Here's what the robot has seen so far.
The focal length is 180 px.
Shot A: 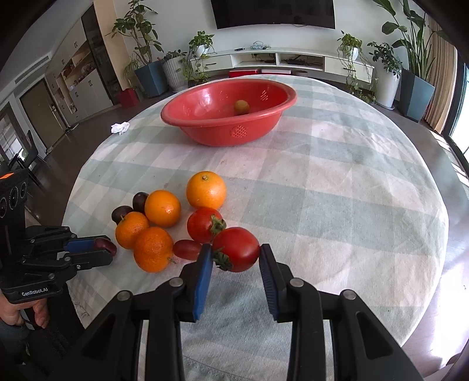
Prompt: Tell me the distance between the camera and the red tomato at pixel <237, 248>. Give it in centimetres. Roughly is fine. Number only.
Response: 11

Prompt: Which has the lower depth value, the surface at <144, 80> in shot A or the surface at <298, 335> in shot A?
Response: surface at <298, 335> in shot A

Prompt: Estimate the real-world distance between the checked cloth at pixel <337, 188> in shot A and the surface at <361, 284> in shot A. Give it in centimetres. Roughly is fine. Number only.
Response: 10

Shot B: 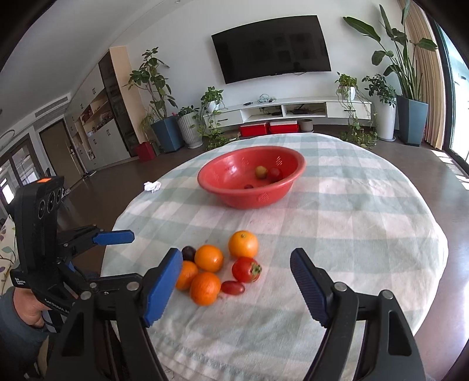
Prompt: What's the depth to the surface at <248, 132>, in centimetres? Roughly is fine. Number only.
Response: 218

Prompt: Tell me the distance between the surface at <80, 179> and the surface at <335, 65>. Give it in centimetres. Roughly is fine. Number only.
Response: 665

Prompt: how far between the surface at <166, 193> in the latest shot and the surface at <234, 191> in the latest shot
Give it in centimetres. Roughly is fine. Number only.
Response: 25

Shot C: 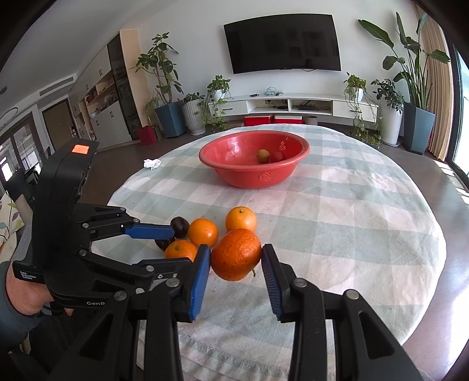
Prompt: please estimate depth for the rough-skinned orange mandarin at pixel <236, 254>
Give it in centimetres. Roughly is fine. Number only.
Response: 11

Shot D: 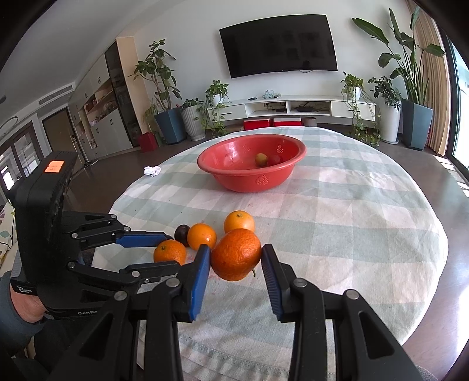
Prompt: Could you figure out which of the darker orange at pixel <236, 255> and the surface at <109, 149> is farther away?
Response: surface at <109, 149>

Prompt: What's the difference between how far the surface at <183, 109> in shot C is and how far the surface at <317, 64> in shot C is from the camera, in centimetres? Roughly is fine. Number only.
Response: 71

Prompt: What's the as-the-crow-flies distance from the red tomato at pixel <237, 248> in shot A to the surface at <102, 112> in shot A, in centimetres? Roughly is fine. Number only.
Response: 422

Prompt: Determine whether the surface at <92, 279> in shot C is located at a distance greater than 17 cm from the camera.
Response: No.

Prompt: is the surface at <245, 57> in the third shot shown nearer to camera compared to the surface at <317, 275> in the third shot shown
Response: No.

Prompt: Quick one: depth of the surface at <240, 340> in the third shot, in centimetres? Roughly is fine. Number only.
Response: 12

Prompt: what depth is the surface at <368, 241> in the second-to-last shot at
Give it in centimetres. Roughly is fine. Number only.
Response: 17

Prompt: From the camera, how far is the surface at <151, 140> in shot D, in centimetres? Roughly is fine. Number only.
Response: 251

